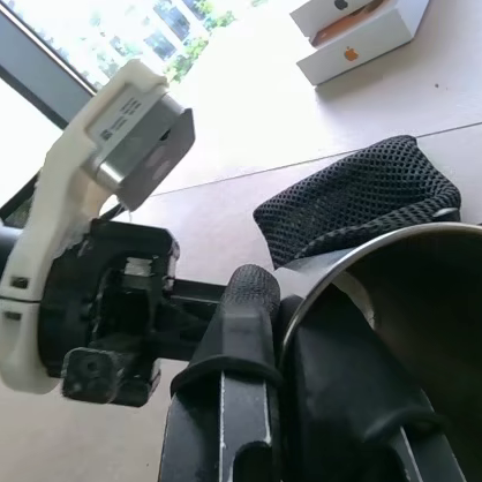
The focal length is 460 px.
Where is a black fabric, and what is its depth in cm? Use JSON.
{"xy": [382, 189], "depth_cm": 23.5}
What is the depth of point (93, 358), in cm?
12.8
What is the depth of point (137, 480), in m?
0.237
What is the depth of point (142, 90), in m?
0.144
